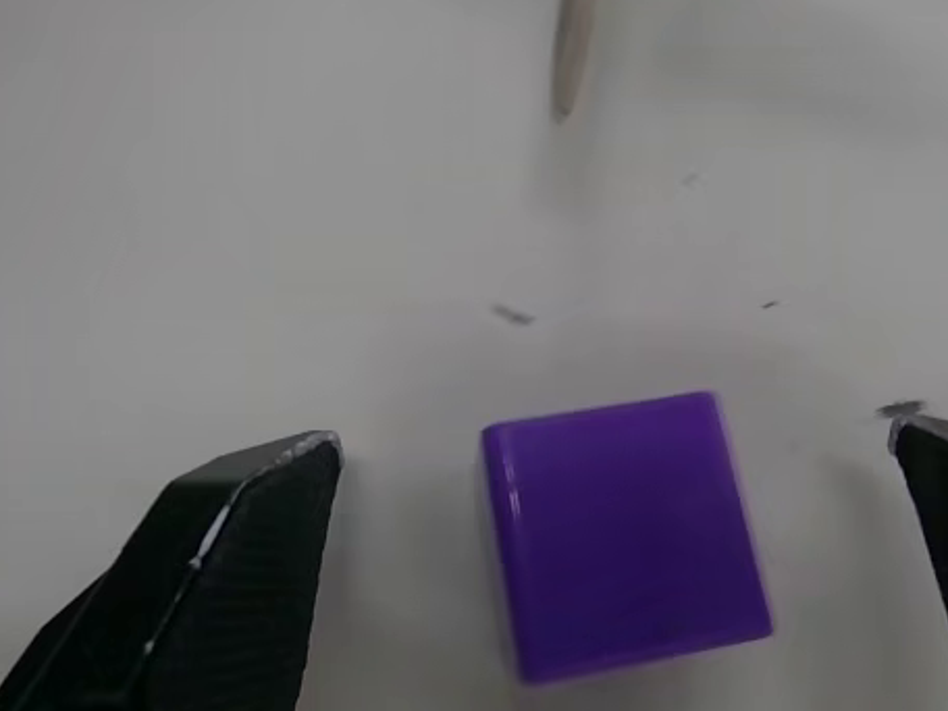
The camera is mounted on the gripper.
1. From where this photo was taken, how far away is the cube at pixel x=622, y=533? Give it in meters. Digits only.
0.09
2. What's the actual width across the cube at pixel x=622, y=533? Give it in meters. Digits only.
0.03
